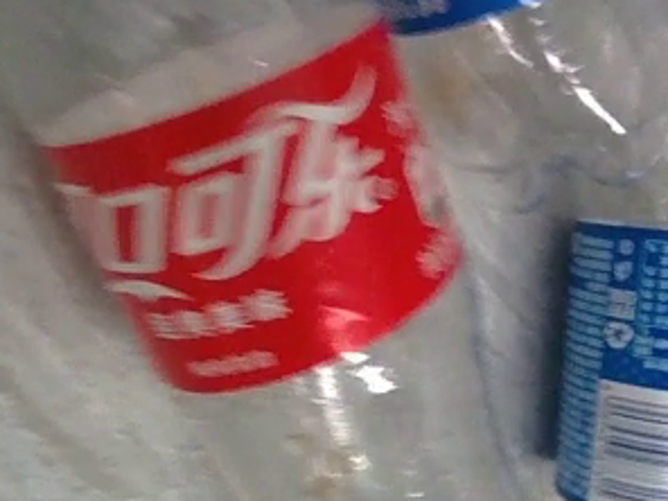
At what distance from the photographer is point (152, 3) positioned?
4.86 inches

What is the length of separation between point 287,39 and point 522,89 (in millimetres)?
100

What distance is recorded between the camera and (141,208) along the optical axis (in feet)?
0.433

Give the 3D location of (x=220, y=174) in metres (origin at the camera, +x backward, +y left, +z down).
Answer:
(-0.128, 0.016, -0.011)

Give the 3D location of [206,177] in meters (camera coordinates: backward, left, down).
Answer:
(-0.128, 0.018, -0.010)

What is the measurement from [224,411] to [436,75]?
0.347ft

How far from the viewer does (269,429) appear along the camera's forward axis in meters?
0.147

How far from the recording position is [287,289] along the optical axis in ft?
0.442

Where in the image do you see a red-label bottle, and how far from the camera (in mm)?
(251,235), 131 mm

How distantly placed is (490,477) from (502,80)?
0.095m

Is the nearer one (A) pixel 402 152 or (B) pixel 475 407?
(A) pixel 402 152

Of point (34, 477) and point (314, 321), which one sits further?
point (34, 477)

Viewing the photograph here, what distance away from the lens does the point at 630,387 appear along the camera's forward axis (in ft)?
0.727

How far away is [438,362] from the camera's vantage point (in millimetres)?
152

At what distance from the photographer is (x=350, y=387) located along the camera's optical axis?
14.4 cm

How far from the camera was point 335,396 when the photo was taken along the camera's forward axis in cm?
14.4

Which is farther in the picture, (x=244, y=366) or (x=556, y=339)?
(x=556, y=339)
